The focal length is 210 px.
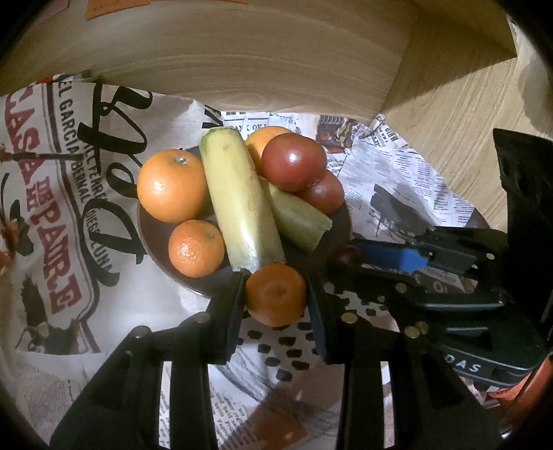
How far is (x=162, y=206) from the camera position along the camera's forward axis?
137 mm

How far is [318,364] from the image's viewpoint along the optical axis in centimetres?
12.2

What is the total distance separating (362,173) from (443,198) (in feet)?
0.535

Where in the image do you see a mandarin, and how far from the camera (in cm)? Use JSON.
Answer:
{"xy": [275, 294], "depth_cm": 9.9}

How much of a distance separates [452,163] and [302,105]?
28.0cm

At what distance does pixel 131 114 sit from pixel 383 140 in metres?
0.434

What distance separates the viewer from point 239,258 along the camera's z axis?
128mm

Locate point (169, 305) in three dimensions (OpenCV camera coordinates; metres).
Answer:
(-0.076, 0.058, 0.128)

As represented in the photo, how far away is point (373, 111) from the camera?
14.58 inches

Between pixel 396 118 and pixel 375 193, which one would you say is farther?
pixel 396 118

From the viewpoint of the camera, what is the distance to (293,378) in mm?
112

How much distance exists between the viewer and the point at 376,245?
0.134 meters

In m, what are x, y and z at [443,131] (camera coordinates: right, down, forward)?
(0.291, -0.160, 0.258)

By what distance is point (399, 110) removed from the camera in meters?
0.329

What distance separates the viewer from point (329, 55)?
250mm

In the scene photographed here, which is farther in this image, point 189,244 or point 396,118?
point 396,118

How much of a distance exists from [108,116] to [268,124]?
23.2 centimetres

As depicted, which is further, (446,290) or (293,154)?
(446,290)
